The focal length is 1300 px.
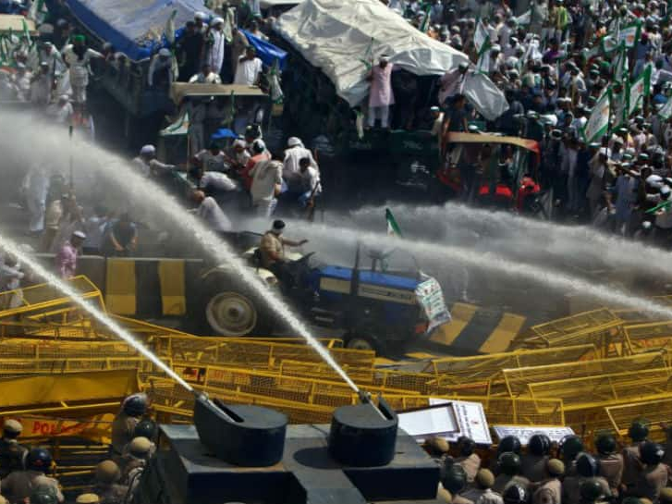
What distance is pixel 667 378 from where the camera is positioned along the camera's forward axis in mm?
14751

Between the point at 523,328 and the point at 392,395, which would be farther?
the point at 523,328

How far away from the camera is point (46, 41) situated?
3019 centimetres

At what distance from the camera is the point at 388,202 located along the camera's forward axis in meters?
24.0

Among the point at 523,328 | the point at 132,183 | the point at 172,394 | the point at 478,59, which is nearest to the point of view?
the point at 172,394

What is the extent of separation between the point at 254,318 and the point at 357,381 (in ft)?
11.0

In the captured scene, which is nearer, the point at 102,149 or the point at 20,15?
the point at 102,149

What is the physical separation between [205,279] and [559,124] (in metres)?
11.3

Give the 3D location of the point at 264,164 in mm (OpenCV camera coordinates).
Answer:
(-1173, -1448, 21336)

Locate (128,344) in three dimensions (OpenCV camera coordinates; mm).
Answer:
(-2319, 1036, 14460)

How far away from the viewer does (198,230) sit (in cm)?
1878

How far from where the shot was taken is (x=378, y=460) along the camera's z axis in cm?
794

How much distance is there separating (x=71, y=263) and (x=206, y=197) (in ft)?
10.3

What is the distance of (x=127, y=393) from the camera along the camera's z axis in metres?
13.1

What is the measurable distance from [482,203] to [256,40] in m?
6.79

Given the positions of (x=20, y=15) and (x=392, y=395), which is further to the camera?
(x=20, y=15)

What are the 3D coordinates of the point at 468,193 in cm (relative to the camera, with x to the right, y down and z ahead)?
(238, -105, 2337)

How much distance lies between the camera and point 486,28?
30.5 meters

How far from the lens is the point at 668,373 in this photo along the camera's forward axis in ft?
48.6

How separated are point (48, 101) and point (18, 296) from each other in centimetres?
1021

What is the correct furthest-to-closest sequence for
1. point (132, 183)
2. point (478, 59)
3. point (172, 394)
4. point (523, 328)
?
1. point (478, 59)
2. point (132, 183)
3. point (523, 328)
4. point (172, 394)

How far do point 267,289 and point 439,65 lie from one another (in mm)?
9008

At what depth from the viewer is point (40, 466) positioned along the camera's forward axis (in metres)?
11.3
